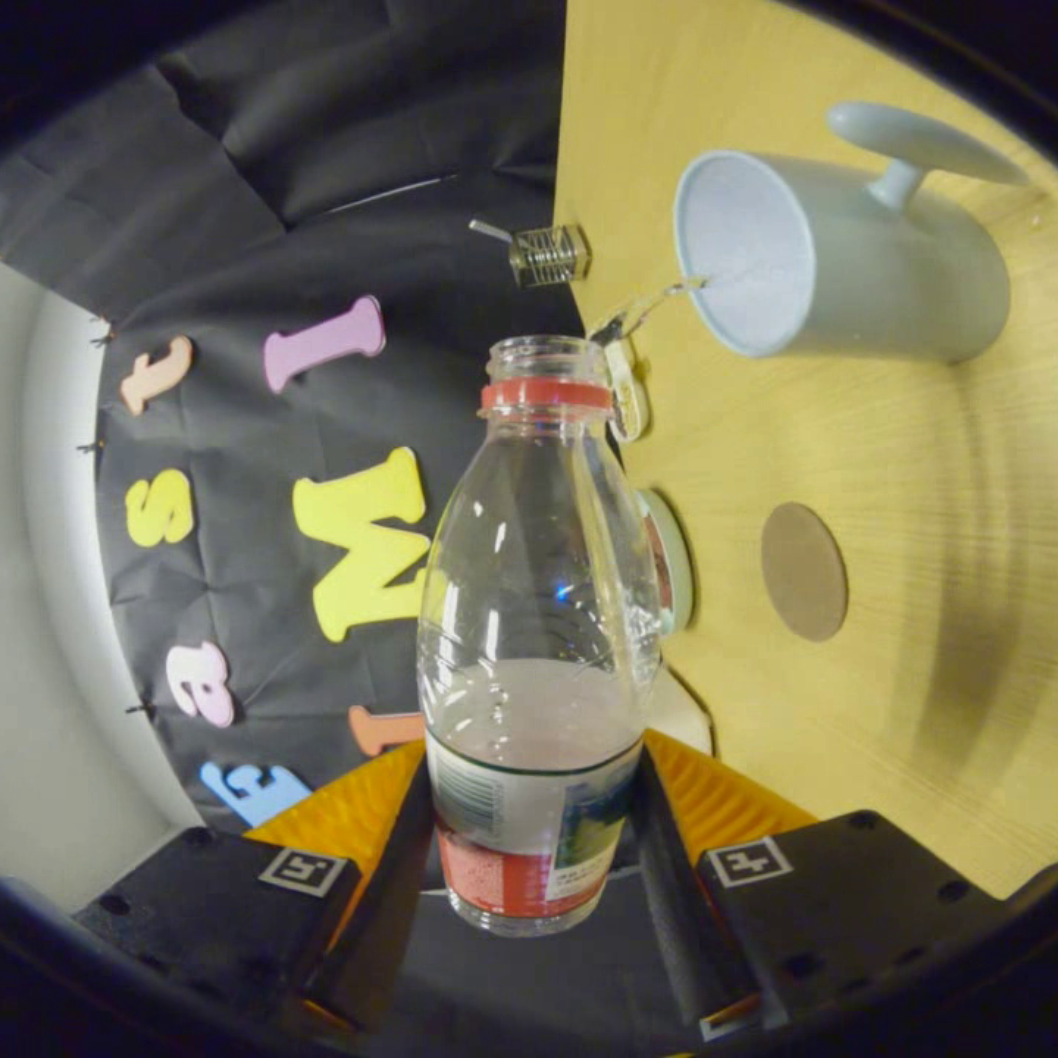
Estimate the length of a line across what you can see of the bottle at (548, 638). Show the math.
Physical size ~ 5.7 cm
Opposite edges: (418, 620), (660, 654)
Size in pixels = sqrt((660 - 418)**2 + (654 - 620)**2) = 244 px
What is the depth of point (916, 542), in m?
0.208
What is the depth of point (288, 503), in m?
0.912
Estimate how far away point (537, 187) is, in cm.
81.1
